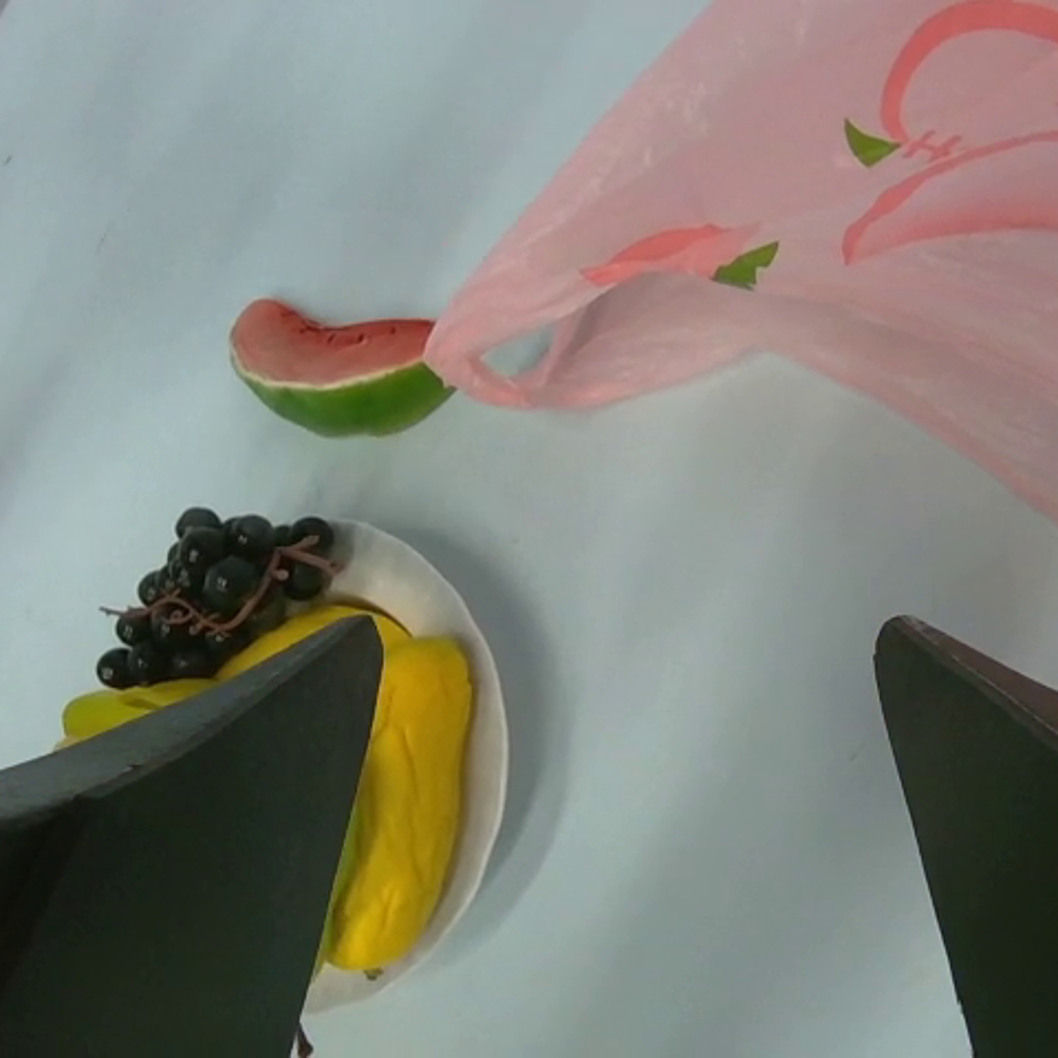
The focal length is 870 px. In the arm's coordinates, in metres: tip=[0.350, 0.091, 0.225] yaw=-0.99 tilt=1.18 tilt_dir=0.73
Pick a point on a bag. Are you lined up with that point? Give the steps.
Bag: at (977, 265)
Where the gripper would land if lowered vertically: (813, 710)
Error right in the image ~ 0.070 m
Error up in the image ~ 0.111 m
Image right, in the arm's axes = (cos(yaw), sin(yaw)) = (cos(-0.99), sin(-0.99)) = (0.549, -0.836)
Image up, in the arm's axes = (-sin(yaw), cos(yaw)) = (0.836, 0.549)
Move = error right * image right + error up * image up = 0.070 * (0.549, -0.836) + 0.111 * (0.836, 0.549) = (0.131, 0.002) m
Target = tip + move = (0.350, 0.091) + (0.131, 0.002) = (0.481, 0.093) m
Length of the move = sqrt(0.131**2 + 0.002**2) = 0.131 m
Lined up (within 0.02 m)? 0.131 >= 0.02, so no
